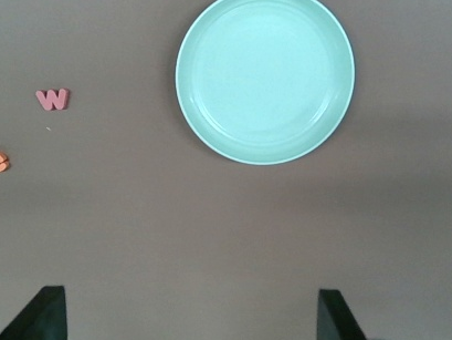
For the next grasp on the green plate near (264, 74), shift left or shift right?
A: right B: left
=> A
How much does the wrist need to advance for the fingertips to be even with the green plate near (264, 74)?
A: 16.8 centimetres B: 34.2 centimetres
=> B
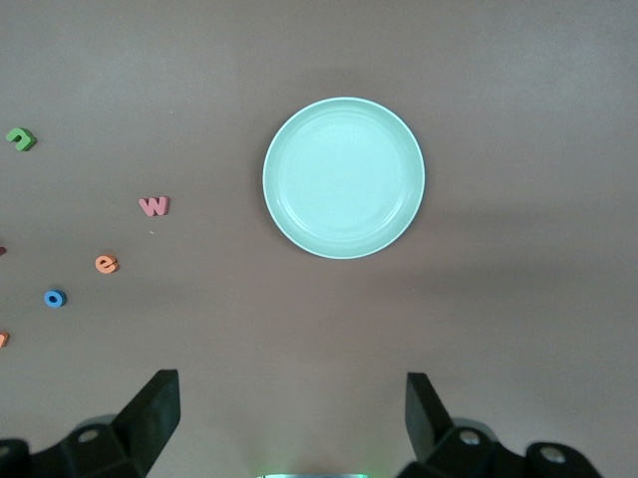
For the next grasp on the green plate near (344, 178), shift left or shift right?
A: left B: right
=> B
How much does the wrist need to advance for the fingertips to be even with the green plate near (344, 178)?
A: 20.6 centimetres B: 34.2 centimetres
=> B
